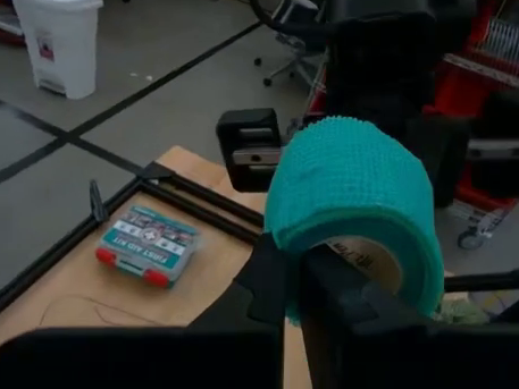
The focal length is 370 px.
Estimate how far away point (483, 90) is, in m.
1.74
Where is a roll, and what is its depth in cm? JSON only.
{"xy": [350, 192], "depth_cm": 9.3}
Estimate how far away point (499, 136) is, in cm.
20.2
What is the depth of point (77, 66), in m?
2.14
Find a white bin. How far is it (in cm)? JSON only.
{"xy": [57, 5], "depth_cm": 185.6}
